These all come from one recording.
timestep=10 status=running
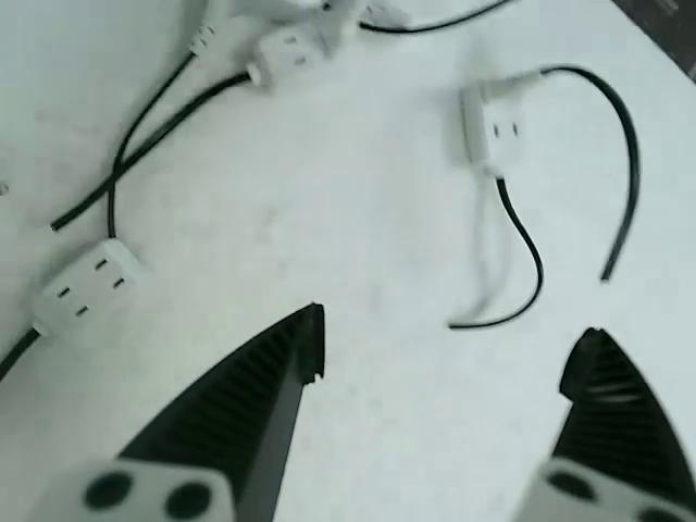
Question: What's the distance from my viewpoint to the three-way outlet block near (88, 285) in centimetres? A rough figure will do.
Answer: The depth is 25 centimeters.

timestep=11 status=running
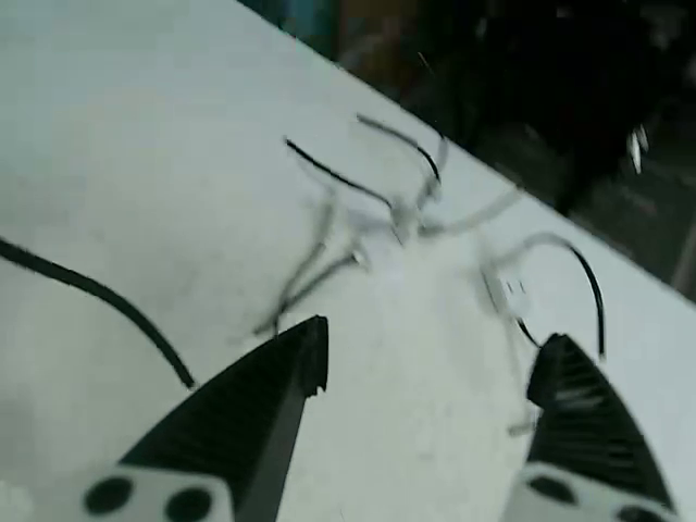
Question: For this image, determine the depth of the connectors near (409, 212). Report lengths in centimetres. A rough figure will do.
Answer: Somewhere near 48 centimeters.

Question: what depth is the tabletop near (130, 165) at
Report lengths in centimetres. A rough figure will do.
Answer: About 46 centimeters from the camera.

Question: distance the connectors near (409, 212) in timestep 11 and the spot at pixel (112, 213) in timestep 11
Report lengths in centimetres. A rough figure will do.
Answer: I get 27 centimeters.

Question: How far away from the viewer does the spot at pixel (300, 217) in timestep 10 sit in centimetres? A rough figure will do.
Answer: It's about 28 centimeters away.

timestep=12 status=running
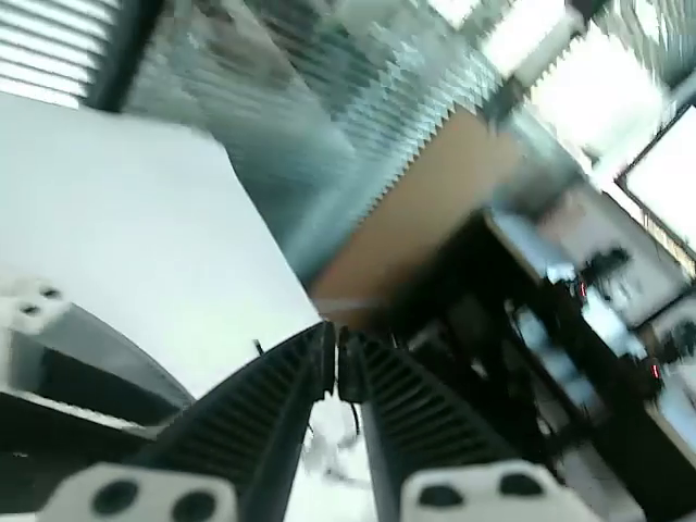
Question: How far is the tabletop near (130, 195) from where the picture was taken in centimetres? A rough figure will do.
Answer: It's about 61 centimeters away.

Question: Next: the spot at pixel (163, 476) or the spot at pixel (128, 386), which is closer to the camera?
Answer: That's the spot at pixel (163, 476).

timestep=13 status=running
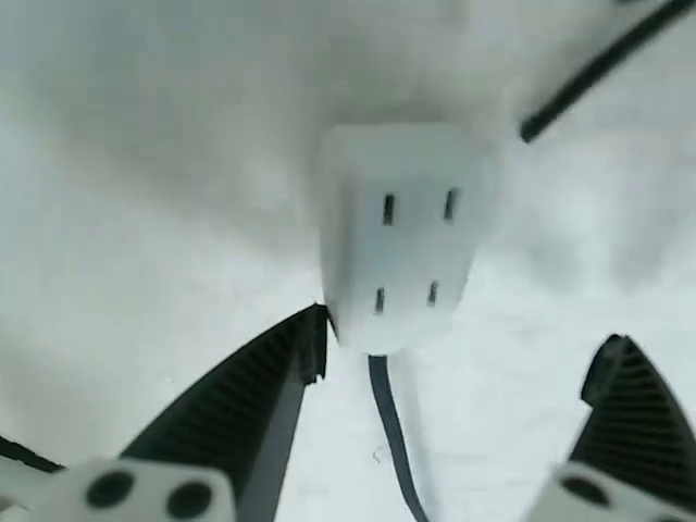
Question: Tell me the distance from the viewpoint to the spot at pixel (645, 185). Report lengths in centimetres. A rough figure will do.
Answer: Maybe 11 centimeters.

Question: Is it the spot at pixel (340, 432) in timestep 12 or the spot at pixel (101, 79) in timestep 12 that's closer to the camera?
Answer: Closer: the spot at pixel (340, 432) in timestep 12

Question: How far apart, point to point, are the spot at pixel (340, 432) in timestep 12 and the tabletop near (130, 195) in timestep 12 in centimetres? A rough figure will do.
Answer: That's roughly 39 centimeters.

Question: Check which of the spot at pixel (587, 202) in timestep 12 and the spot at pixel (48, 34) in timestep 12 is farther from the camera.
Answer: The spot at pixel (587, 202) in timestep 12, it's more distant.

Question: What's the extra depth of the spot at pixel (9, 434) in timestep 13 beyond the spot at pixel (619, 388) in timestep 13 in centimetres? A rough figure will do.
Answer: Roughly 11 centimeters farther from the camera.

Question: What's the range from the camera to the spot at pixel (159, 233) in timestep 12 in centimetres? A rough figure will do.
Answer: 59 centimeters, roughly.

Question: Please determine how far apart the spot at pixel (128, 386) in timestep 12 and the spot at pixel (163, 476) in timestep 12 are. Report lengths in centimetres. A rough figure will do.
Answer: Estimated: 9 centimeters.

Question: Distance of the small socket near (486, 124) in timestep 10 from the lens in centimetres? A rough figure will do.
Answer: 29 centimeters.

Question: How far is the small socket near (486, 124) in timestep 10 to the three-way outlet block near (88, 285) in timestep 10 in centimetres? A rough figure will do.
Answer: About 24 centimeters apart.

